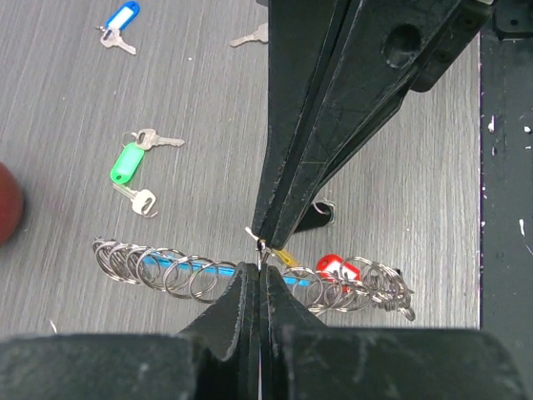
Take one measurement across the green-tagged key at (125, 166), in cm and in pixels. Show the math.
Physical size ≈ 4.3 cm
Endpoints: (115, 183), (137, 147)
Apparent size = √((137 − 115)² + (183 − 147)²) = 42 px
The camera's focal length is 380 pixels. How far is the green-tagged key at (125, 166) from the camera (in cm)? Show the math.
Distance from the camera = focal length × physical size ÷ apparent size = 380 × 4.3 ÷ 42 = 38.9 cm
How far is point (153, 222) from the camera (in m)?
0.364
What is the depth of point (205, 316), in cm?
9.1
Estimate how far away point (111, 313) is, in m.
0.349
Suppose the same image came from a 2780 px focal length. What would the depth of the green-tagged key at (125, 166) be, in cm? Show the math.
Distance from the camera = focal length × physical size ÷ apparent size = 2780 × 4.3 ÷ 42 = 284.6 cm
